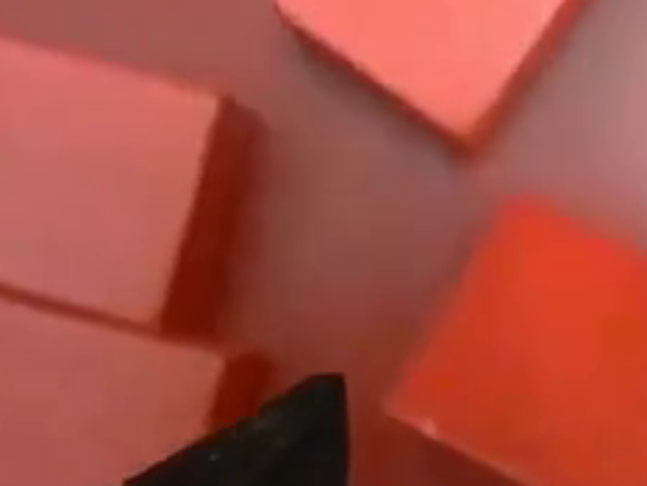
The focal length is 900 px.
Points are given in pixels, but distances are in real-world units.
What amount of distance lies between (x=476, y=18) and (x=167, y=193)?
4.5 cm

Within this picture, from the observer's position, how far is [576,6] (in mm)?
121

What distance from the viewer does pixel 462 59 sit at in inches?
4.54

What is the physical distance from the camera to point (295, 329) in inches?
5.26

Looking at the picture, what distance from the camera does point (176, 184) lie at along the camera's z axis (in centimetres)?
12.1

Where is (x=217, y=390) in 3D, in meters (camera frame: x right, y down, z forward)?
(-0.013, 0.019, 0.118)

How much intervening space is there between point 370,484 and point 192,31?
71 millimetres

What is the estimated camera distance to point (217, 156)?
0.12 meters

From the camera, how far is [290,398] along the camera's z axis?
10.0 cm

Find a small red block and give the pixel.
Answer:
(553, 362)

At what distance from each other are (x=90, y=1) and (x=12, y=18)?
12 millimetres

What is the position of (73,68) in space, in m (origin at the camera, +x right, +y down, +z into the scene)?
(-0.031, -0.022, 0.124)

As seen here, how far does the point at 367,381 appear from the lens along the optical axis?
5.16 inches

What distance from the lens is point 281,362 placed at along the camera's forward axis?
0.439 feet

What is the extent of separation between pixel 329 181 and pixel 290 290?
0.02m
